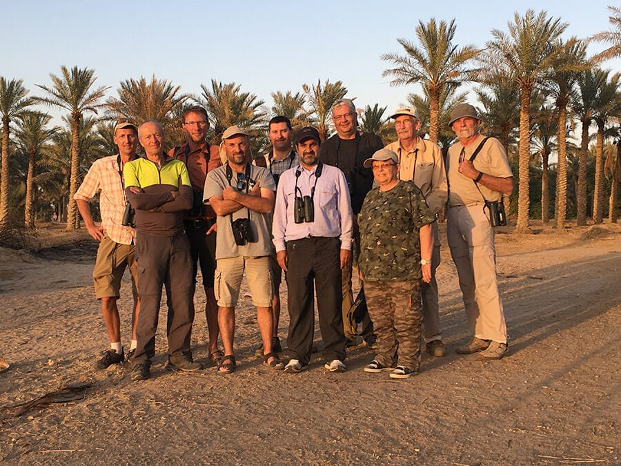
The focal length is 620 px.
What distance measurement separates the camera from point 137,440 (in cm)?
388

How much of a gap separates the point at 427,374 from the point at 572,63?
27.1m

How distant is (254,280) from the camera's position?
5.63 meters

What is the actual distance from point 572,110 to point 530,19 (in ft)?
31.3

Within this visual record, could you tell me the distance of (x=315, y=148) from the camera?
559 cm

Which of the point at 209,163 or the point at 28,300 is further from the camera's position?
the point at 28,300

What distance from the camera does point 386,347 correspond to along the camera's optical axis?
554 centimetres

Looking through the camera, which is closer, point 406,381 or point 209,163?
point 406,381

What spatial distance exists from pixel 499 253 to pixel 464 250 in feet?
49.2

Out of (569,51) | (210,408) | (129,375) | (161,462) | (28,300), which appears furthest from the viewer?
(569,51)

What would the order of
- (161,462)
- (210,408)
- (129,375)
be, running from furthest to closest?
(129,375) > (210,408) > (161,462)

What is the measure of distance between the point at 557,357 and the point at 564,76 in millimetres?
28803

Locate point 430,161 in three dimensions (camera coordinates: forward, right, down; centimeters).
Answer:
(612, 119, -71)

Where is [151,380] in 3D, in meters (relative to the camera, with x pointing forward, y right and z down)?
(5.33, -1.38, 1.27)

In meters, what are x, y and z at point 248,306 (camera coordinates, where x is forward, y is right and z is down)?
(9.27, -0.93, 1.10)

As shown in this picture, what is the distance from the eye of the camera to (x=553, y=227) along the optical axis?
117ft

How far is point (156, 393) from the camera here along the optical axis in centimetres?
488

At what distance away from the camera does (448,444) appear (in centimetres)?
378

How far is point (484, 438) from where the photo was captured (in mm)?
3867

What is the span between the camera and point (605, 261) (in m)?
14.5

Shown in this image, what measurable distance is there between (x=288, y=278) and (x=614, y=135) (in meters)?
38.6

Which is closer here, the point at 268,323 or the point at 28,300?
the point at 268,323

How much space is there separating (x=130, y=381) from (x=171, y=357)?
44 cm
